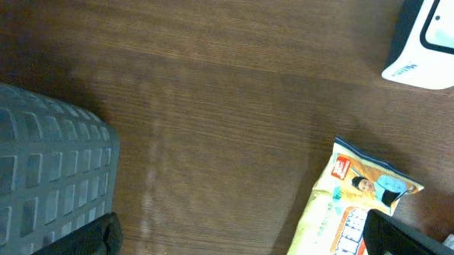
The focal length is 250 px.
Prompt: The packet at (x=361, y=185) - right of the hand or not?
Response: yes

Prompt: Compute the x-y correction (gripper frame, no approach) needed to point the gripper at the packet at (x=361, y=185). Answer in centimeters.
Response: To center the packet at (x=361, y=185) on the tool axis, the gripper moves 14.2 centimeters to the right and 11.2 centimeters down.

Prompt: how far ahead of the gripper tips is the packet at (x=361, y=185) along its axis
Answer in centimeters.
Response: 17.3 centimeters forward.

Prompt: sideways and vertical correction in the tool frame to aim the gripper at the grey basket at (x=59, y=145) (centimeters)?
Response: The gripper should go 15.8 centimeters to the left and 2.6 centimeters down.

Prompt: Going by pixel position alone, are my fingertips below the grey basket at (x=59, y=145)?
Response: Yes.

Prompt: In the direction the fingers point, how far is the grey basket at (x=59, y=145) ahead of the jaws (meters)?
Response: Roughly 0.113 meters.

